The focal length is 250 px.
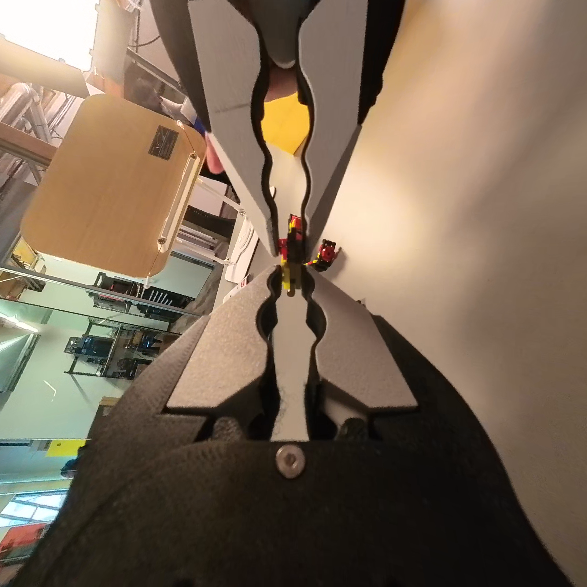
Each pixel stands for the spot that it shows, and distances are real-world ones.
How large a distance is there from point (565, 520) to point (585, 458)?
0.083 feet

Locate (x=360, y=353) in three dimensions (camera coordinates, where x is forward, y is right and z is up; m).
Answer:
(0.080, 0.022, -0.019)

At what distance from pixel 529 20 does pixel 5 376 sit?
7.230 metres

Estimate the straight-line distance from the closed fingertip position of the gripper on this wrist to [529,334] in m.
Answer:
0.126

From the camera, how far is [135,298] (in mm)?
3542

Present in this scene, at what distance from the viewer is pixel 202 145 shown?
52.3cm

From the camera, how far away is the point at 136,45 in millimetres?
744

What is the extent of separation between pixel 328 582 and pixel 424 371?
2.15 inches

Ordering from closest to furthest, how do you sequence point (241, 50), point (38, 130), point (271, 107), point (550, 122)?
point (241, 50) < point (550, 122) < point (271, 107) < point (38, 130)

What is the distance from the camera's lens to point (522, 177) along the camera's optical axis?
0.147 meters

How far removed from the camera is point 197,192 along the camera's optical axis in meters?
4.720

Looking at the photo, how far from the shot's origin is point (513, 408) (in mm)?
119

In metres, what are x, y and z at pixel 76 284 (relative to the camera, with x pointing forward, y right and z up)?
(3.234, -2.845, 0.122)

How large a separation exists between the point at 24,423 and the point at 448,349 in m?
7.231

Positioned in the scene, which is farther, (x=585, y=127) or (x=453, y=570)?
(x=585, y=127)

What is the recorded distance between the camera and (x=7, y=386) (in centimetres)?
459.5

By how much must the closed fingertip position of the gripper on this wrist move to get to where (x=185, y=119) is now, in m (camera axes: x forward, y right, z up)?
(1.921, -0.907, 1.445)

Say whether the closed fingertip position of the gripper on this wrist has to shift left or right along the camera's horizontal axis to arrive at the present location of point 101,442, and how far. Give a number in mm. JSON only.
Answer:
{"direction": "left", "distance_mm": 44}

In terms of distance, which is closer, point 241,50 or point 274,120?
point 241,50

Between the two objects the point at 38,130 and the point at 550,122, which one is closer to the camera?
the point at 550,122

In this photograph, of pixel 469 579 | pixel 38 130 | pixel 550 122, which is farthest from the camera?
pixel 38 130

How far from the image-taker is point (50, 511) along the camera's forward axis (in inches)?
176.93

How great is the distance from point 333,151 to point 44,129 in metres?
4.521

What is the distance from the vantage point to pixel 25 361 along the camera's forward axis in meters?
4.810

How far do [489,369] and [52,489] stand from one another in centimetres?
751.4

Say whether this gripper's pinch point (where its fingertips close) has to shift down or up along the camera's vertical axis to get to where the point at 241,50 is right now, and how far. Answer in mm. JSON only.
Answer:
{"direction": "up", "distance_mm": 79}

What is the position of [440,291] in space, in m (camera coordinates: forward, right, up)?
(0.167, 0.099, 0.002)
